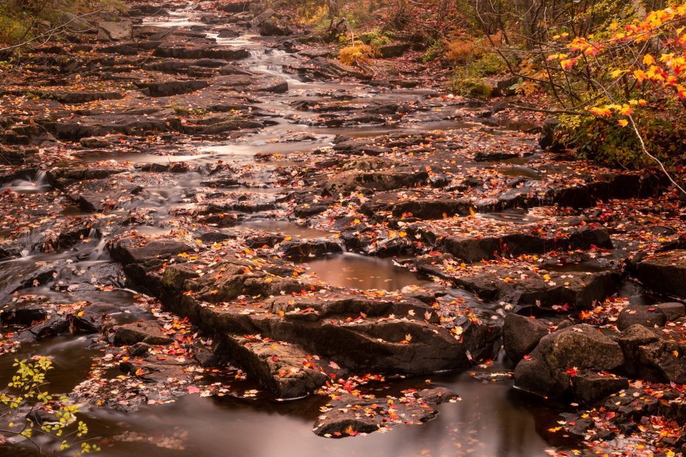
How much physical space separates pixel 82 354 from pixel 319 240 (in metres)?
4.28

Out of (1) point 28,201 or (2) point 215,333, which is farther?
(1) point 28,201

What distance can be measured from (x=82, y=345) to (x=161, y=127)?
10.4 metres

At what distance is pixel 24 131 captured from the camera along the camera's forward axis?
1667 cm

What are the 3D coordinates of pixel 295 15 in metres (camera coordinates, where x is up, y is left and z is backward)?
(10.38, 2.33, -33.65)

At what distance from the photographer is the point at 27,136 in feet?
54.4

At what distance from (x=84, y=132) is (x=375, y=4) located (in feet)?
52.9

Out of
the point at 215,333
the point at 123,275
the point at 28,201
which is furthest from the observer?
the point at 28,201

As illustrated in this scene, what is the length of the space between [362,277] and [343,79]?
606 inches

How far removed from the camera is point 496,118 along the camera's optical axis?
1928 cm

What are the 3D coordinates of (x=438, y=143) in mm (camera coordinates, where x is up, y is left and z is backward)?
(2034, -2254, -16806)

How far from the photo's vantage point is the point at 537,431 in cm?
750

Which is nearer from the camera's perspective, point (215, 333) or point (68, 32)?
point (215, 333)

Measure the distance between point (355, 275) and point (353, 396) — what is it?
107 inches

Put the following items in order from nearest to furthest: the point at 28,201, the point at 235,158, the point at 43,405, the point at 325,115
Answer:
the point at 43,405 < the point at 28,201 < the point at 235,158 < the point at 325,115

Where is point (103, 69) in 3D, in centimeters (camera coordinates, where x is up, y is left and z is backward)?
(530, 799, -2271)

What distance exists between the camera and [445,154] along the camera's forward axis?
15.9 m

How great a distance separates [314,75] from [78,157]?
11.1 metres

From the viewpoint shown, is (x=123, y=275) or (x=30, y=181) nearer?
(x=123, y=275)

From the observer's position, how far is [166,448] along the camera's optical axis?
726 cm

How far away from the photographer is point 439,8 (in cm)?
2670

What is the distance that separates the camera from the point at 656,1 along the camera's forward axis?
13467mm

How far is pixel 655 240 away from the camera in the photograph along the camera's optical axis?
11.3 meters
